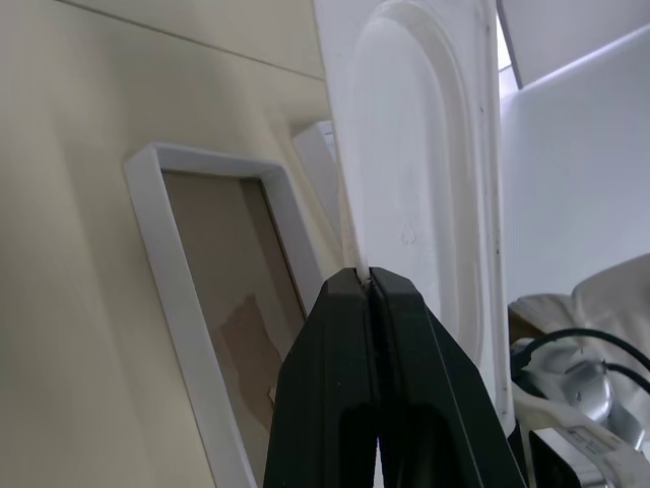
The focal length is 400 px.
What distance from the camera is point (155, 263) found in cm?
17.3

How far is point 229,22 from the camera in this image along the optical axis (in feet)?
0.942

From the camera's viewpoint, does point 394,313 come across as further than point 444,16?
No

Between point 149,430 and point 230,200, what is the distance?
0.400 ft

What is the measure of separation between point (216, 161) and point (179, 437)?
5.22 inches

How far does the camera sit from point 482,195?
0.171 meters

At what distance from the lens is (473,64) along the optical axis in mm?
161

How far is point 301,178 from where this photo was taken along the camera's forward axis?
0.972ft

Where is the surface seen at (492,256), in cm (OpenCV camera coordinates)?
(7.5, 0.5, 17.8)

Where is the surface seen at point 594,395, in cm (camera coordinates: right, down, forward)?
(16.5, 9.1, 24.1)

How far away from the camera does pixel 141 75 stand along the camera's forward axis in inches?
7.97

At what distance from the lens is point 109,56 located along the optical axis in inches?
7.49

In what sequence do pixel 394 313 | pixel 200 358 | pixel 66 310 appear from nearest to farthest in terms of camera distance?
pixel 394 313 < pixel 66 310 < pixel 200 358

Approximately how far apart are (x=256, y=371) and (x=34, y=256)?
0.107m

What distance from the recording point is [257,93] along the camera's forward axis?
288 mm

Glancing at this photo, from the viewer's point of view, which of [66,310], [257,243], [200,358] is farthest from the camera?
[257,243]

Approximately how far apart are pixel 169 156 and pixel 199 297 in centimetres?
6.8

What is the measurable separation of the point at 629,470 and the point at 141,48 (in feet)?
0.960

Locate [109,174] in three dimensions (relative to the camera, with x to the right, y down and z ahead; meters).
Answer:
(-0.093, -0.031, 0.171)

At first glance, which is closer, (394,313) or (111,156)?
(394,313)

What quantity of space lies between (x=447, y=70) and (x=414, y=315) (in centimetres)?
12.2

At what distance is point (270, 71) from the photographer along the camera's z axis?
314mm

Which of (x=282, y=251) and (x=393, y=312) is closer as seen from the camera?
(x=393, y=312)
